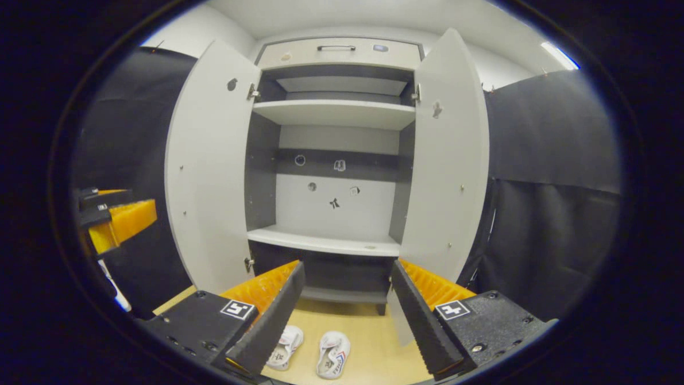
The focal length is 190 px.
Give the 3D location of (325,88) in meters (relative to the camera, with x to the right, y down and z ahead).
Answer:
(-0.069, -0.490, 0.646)

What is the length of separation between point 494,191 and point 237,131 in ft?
4.493

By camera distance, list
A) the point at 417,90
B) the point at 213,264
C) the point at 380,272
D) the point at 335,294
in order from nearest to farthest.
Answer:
the point at 213,264
the point at 417,90
the point at 335,294
the point at 380,272

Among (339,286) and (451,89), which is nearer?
(451,89)

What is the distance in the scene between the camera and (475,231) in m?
0.199

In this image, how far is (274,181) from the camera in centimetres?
72.5

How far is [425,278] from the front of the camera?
0.109m

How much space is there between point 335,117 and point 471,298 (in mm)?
628

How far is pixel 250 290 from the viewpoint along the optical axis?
0.092 meters

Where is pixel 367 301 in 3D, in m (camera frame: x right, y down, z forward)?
(0.080, 0.395, 0.484)

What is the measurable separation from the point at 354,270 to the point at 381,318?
0.255 m

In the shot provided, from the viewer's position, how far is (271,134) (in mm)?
640

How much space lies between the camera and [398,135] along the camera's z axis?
68.8cm

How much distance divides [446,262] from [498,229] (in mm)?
1060

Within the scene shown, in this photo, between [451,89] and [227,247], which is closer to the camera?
[451,89]

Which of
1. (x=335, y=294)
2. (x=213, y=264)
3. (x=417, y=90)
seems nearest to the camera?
(x=213, y=264)

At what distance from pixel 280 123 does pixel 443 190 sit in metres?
0.668

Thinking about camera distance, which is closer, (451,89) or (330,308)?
(451,89)

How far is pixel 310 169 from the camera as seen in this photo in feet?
2.412

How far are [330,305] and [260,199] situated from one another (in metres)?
0.530

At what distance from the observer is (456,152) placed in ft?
0.801

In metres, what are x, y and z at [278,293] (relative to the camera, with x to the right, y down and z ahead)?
(-0.042, 0.075, 0.098)

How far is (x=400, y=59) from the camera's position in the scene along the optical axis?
0.401 metres
